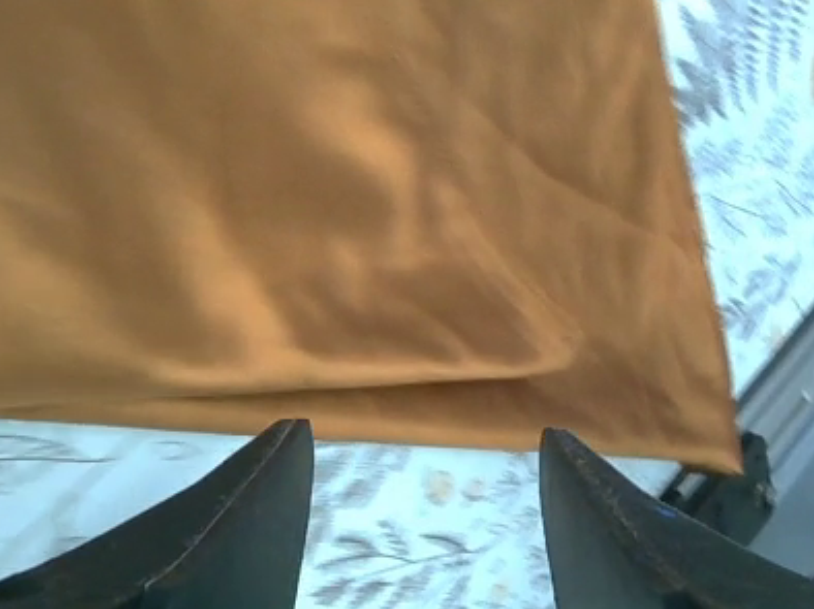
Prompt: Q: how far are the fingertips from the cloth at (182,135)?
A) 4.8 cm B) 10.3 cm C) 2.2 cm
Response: B

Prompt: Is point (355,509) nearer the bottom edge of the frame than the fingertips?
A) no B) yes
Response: B

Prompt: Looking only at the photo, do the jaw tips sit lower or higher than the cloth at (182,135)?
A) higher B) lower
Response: B

